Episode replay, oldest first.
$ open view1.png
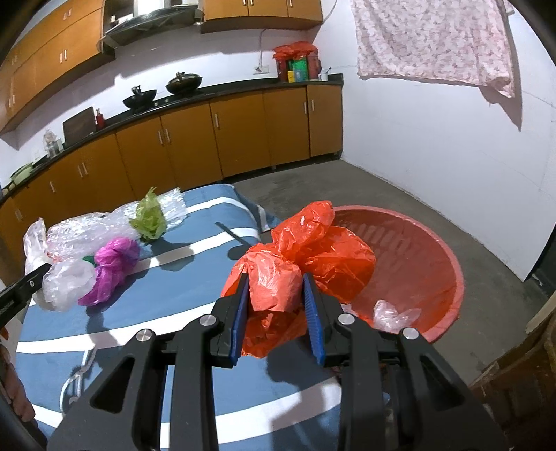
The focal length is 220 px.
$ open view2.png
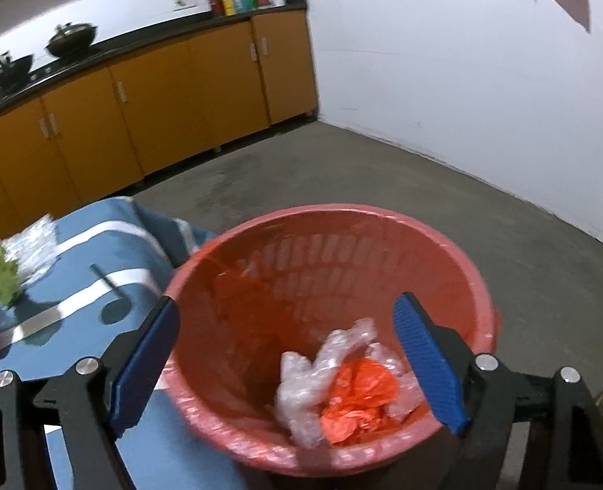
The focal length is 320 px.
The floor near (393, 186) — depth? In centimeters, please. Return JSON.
{"estimate_cm": 133}
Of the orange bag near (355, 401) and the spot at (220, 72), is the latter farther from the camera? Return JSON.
{"estimate": true}
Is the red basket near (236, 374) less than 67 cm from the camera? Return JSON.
{"estimate": true}
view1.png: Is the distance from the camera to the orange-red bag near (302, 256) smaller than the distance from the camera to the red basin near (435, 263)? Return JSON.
{"estimate": true}
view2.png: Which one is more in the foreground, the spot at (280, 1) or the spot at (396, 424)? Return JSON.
{"estimate": "spot at (396, 424)"}
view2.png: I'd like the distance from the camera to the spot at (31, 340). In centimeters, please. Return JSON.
{"estimate_cm": 24}
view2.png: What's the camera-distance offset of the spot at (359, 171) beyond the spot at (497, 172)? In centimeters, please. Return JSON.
{"estimate_cm": 29}
